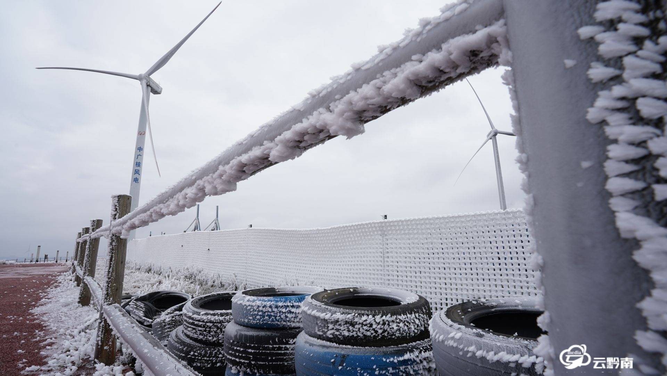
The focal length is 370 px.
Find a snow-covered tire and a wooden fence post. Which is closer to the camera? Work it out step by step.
Snow-covered tire: at (367, 317), depth ~ 162.7 cm
Wooden fence post: at (113, 281), depth ~ 261.3 cm
Depths: 162.7 < 261.3
Answer: snow-covered tire
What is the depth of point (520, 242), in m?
2.45
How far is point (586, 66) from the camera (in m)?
0.72
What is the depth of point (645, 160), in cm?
69.8
